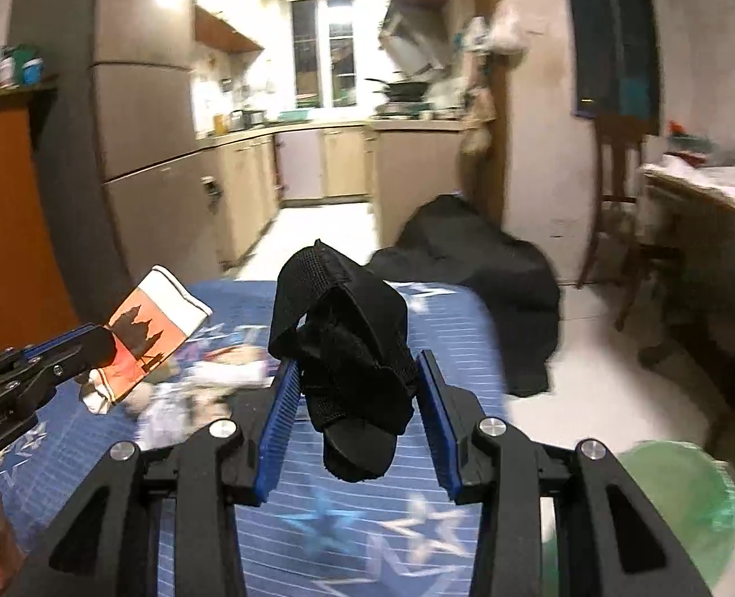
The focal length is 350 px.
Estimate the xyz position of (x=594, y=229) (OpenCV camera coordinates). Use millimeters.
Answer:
(1117, -324, 1403)

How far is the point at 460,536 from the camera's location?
9.00 inches

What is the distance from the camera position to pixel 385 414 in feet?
0.356

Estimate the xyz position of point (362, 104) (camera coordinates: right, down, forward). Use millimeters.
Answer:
(-42, -1934, 3071)

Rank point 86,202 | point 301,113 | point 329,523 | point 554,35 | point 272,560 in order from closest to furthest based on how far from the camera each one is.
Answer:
point 272,560 → point 329,523 → point 86,202 → point 554,35 → point 301,113

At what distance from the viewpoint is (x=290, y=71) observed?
111.86 inches

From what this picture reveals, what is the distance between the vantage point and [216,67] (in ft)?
7.736

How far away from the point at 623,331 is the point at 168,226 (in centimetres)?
185.4

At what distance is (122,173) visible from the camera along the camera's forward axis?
74.0 centimetres

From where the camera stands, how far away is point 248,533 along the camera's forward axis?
0.761 ft

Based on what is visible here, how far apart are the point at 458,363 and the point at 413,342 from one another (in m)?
0.070

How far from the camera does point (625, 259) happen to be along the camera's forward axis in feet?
4.776

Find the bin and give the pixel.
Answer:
(689, 500)

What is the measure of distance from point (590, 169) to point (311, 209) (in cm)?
230.1

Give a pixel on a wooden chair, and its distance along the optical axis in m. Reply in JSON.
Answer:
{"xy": [621, 178], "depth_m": 1.283}

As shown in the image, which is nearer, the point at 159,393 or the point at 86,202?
the point at 159,393

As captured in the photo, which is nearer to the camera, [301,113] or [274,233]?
[274,233]

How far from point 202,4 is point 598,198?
237.6 centimetres

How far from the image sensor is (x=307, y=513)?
0.254m
